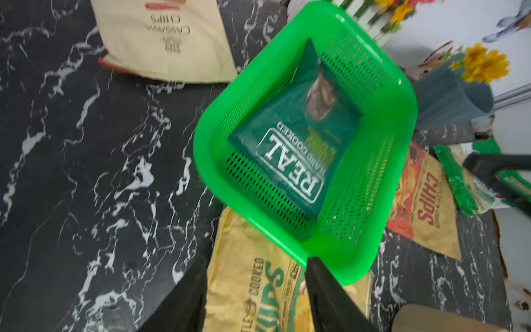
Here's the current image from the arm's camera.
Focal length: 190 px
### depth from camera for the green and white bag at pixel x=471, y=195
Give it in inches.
17.8 in

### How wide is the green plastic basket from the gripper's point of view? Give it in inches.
10.7 in

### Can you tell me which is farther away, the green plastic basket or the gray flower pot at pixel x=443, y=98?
the gray flower pot

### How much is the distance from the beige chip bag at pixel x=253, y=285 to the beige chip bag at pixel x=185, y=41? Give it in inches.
14.1 in

